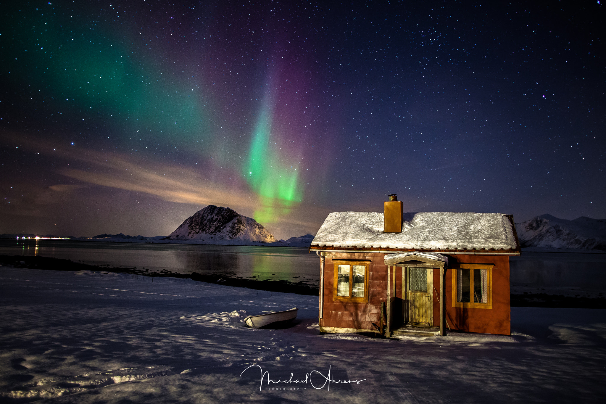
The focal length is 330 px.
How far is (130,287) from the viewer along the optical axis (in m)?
25.4

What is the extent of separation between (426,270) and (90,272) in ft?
105

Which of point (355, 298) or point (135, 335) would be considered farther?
point (355, 298)

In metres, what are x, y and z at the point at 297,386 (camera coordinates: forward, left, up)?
(7.06, 0.11, -3.97)

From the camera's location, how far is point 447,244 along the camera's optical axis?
41.0 ft

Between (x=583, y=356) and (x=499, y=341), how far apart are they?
2229mm

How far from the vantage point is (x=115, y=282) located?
27234 mm

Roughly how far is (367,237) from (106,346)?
9734 millimetres

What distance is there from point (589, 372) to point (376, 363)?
519 centimetres

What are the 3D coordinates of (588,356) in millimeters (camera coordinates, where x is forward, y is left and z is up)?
(9734, -8469, -4575)

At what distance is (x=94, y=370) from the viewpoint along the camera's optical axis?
755 cm

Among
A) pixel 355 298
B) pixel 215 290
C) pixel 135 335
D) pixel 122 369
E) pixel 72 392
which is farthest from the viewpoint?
pixel 215 290

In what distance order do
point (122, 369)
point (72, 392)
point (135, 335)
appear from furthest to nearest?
point (135, 335) → point (122, 369) → point (72, 392)

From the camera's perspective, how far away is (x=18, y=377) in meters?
7.00

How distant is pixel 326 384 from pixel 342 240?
6.83 m

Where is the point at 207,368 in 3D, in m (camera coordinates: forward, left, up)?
(7.94, 2.30, -4.03)

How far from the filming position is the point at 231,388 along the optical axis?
6.75 metres

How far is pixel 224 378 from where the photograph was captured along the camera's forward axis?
23.8ft

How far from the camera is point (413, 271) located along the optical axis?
13.0 m

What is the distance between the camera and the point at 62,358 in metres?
8.21

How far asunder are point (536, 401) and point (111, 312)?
16291 mm

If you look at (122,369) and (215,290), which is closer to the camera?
(122,369)
